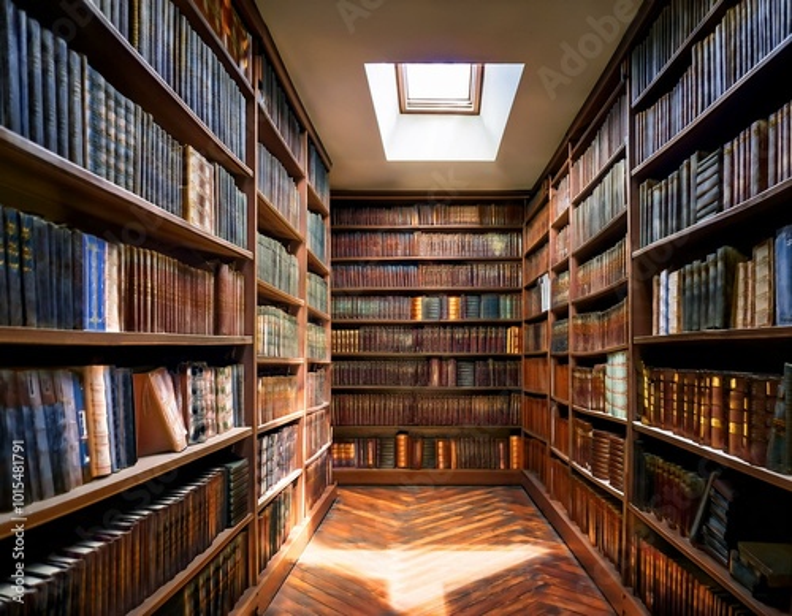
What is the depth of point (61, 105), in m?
1.09
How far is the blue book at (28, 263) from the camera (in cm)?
100.3
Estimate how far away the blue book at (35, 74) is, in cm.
101.8
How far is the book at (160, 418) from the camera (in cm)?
155.3
